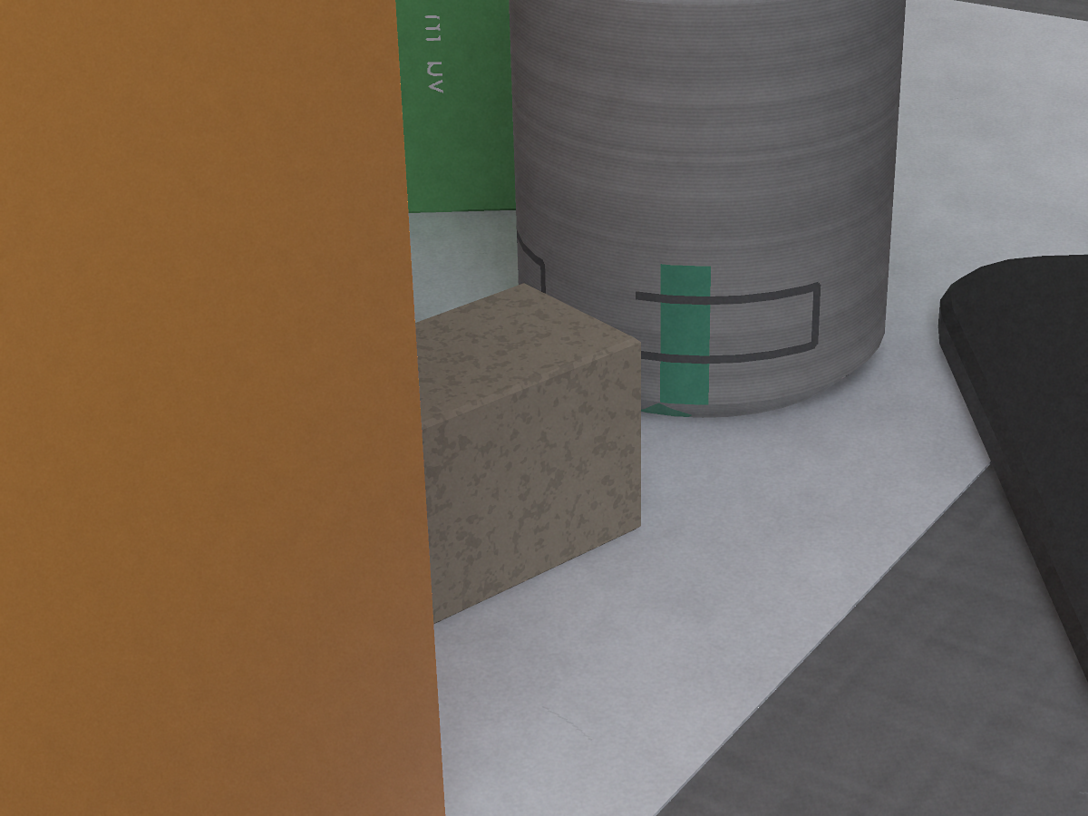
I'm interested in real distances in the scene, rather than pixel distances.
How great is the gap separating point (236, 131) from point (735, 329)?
18.9cm

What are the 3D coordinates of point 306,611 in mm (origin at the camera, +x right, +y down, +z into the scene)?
(-26, 22, 214)

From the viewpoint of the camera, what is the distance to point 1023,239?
0.447 metres

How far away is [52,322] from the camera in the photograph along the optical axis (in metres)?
0.163

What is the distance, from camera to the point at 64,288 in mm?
164

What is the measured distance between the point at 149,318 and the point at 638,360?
15.9cm

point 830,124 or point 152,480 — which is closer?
point 152,480

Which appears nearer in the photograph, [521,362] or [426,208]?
[521,362]

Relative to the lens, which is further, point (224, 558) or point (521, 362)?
point (521, 362)

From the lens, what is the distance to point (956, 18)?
0.591 meters

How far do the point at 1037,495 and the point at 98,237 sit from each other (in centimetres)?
20.5

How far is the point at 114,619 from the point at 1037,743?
0.159m

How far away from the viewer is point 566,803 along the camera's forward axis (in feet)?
0.916

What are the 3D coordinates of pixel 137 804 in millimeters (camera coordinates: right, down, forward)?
(-39, 38, 188)

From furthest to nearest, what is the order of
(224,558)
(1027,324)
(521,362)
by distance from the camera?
1. (1027,324)
2. (521,362)
3. (224,558)

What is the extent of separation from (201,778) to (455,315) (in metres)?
0.147

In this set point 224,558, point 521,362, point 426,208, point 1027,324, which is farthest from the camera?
point 426,208

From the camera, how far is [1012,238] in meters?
0.448

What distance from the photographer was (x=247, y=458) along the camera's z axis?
0.197m

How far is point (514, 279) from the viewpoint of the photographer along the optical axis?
43.5cm

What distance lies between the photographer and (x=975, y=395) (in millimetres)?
368

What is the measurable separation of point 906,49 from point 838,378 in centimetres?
21.9

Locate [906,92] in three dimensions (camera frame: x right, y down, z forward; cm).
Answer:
(9.8, -8.5, 53.5)
